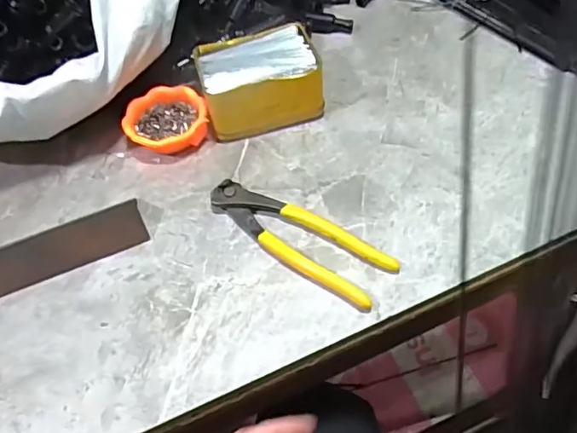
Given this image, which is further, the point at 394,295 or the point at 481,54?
the point at 481,54

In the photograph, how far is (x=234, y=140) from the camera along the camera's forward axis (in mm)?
532

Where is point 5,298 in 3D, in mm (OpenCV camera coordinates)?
(-227, 66, 442)

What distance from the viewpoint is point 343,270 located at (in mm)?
432

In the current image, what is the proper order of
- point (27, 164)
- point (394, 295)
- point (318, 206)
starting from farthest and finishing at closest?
point (27, 164)
point (318, 206)
point (394, 295)

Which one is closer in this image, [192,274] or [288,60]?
[192,274]

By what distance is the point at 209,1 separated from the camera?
62.0 cm

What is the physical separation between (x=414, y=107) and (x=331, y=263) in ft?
0.658

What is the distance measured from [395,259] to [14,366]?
29.7cm

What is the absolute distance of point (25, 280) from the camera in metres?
0.449

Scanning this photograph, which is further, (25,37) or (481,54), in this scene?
(481,54)

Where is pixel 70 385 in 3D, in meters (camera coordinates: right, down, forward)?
(-0.155, 0.120, 0.393)

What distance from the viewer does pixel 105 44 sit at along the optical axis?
47.9 centimetres

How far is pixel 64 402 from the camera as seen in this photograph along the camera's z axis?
38.4 cm

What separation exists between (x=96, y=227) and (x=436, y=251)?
0.279 metres

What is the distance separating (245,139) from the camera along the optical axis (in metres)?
0.532

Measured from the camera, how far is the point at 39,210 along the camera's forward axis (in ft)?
1.624

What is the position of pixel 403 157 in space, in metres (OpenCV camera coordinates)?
(0.105, -0.054, 0.503)

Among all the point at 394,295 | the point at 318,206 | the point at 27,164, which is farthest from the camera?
the point at 27,164

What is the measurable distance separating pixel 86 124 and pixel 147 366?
0.266 meters

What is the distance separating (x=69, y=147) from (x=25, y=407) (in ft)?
0.868

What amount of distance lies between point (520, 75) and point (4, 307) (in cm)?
52.3

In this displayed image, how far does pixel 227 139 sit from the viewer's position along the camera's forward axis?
53.1 cm
